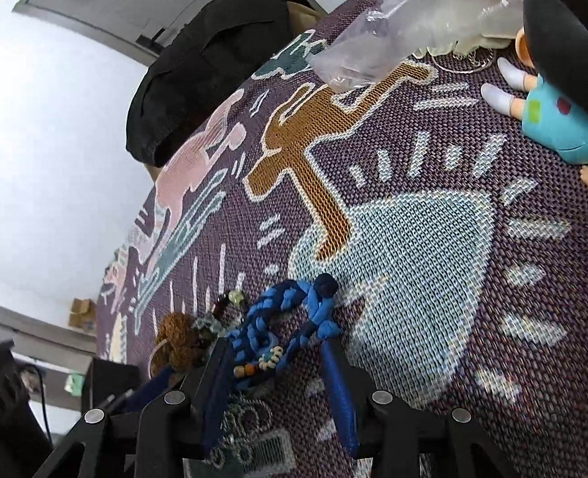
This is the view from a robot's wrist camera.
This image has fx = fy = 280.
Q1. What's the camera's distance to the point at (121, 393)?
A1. I'd estimate 0.220 meters.

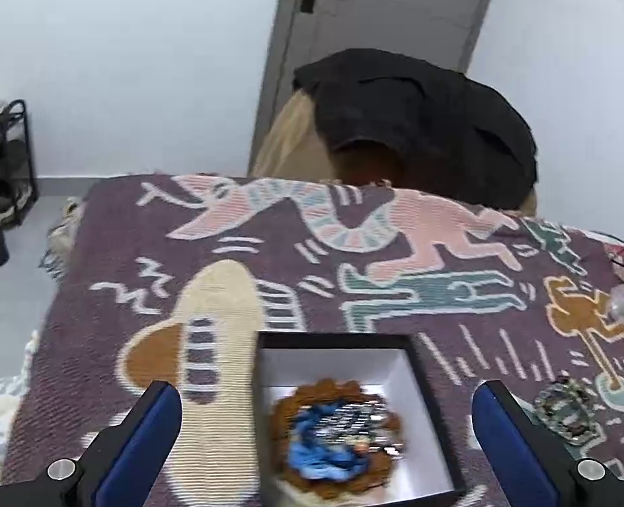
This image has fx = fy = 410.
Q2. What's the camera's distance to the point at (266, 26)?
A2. I'd estimate 1.417 meters.

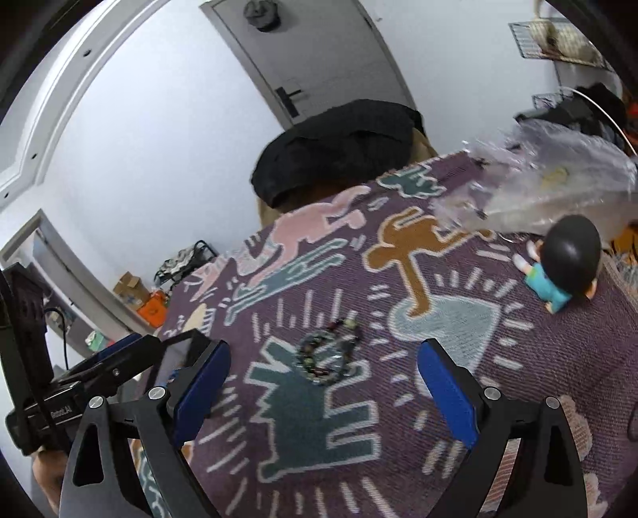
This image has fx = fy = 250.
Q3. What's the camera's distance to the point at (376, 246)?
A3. I'd estimate 0.340 meters.

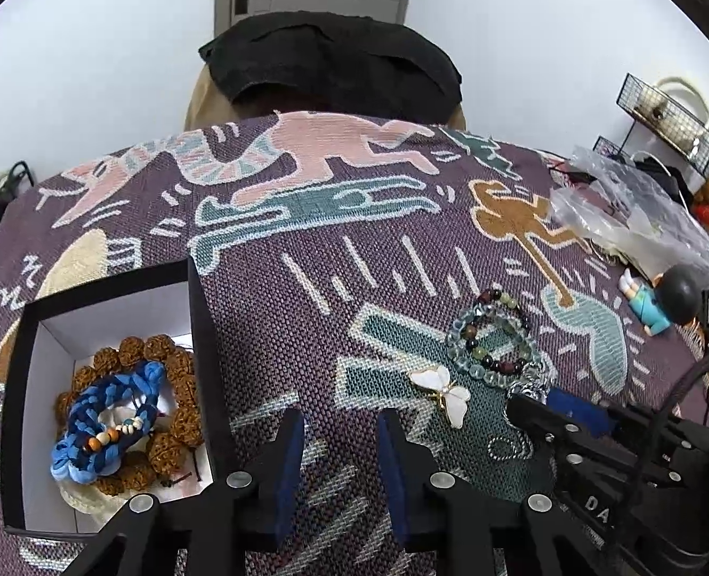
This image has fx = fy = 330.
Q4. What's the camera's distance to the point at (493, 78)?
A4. I'd estimate 0.939 meters.

